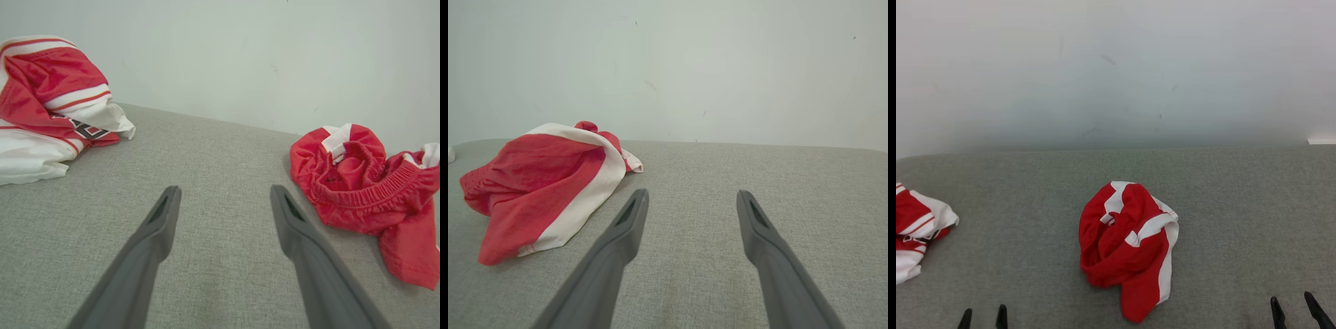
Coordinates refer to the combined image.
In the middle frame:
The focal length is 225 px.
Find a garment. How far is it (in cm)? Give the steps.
Position in the image: (539, 186)
Edges: (507, 142), (576, 233)
Apparent size = √((576 - 507)² + (233 - 142)²) = 114 px
Real size ≈ 10.5 cm
Distance = focal length · real size / apparent size = 225 · 10.5 / 114 = 20.7 cm
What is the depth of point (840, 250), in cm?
20.7
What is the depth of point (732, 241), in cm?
21.5
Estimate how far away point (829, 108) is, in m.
0.625
